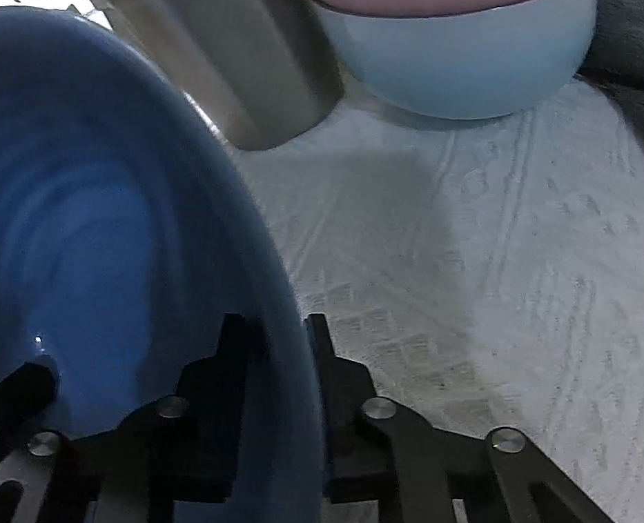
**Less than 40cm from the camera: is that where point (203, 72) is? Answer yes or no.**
Yes.

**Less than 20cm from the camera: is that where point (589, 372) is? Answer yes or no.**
Yes.

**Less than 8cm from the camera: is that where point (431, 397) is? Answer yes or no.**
No.

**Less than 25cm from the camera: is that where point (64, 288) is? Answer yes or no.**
Yes.

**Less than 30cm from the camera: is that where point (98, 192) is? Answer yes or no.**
Yes.

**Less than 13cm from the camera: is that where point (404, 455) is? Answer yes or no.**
Yes.

